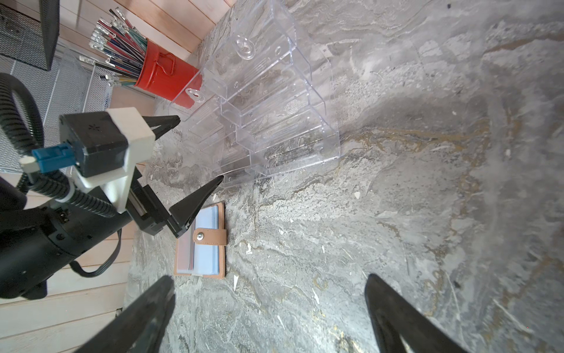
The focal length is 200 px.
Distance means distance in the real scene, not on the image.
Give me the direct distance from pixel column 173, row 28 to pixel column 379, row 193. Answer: Roughly 59.5 cm
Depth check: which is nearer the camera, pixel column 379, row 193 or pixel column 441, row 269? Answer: Pixel column 441, row 269
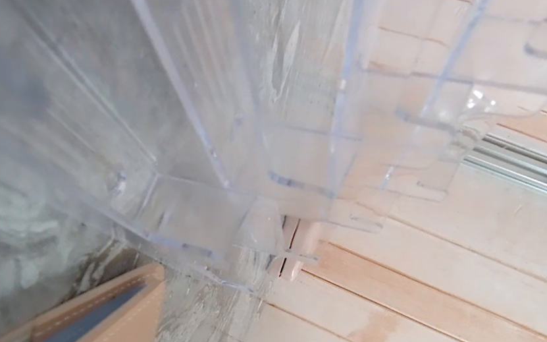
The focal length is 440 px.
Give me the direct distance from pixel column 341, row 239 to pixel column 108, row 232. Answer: Roughly 60.4 cm
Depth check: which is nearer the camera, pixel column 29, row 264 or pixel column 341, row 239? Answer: Pixel column 29, row 264
